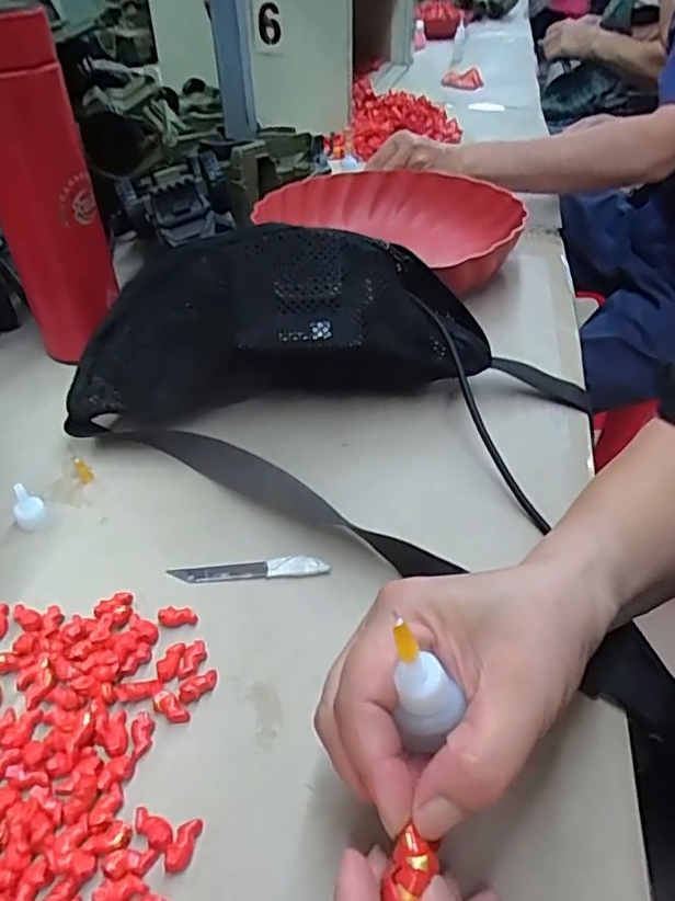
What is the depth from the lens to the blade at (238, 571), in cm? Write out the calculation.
Edge pixels: (169, 575), (328, 565)
True span across the line of sight ≈ 8.2 cm
Span in pixels = √((328 − 169)² + (575 − 565)²) = 159 px
Focal length ≈ 640 px
Depth = focal length × true span ÷ span in pixels = 640 × 8.2 ÷ 159 = 33.0 cm
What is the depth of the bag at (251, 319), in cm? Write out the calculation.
Edge pixels: (67, 393), (482, 332)
True span across the line of sight ≈ 26.3 cm
Span in pixels = √((482 − 67)² + (393 − 332)²) = 419 px
Depth = focal length × true span ÷ span in pixels = 640 × 26.3 ÷ 419 = 40.2 cm
